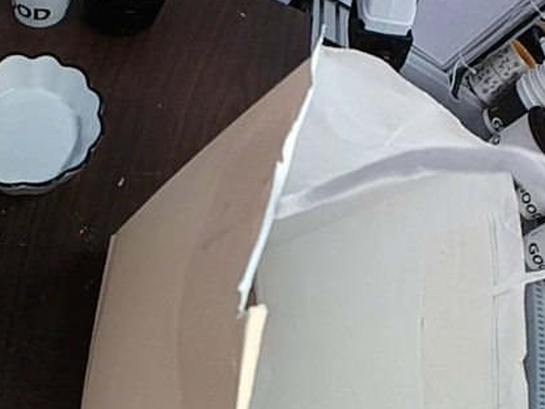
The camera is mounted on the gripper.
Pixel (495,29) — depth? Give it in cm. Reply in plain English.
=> Pixel (495,29) sits 65.9 cm from the camera.
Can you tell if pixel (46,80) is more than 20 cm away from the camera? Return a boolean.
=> True
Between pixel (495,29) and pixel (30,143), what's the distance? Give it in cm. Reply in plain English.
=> The real-world distance between pixel (495,29) and pixel (30,143) is approximately 72.0 cm.
